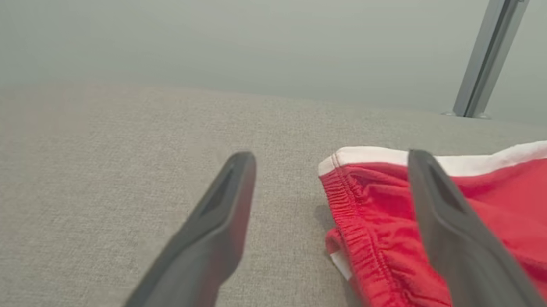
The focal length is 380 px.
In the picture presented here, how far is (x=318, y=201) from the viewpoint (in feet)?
0.927

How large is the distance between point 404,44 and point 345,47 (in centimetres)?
11.0

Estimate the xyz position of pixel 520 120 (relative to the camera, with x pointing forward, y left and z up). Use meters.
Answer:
(0.737, -0.520, 0.069)

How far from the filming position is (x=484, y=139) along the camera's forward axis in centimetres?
38.5

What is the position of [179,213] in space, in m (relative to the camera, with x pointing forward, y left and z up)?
(0.272, 0.061, -0.039)

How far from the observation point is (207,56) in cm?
71.3

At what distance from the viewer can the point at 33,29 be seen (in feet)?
2.319

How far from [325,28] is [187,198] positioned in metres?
0.485

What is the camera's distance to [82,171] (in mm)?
310

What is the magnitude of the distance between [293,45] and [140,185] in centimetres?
46.9

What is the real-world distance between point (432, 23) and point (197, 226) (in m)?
0.686

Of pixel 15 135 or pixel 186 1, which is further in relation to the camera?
pixel 186 1

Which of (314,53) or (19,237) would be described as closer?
(19,237)

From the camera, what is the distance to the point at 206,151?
0.336 m

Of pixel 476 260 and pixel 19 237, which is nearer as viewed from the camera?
pixel 476 260

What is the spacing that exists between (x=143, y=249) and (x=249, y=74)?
0.523 m

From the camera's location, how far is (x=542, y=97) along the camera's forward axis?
70.6cm

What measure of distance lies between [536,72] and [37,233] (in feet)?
2.660

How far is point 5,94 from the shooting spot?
0.426 m

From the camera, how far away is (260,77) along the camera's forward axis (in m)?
0.728

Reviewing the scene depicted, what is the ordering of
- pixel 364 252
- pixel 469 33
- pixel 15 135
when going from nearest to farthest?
pixel 364 252
pixel 15 135
pixel 469 33

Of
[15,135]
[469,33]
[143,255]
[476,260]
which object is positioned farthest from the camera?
[469,33]

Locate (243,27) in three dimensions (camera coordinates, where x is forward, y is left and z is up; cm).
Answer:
(67.9, 5.3, 22.1)
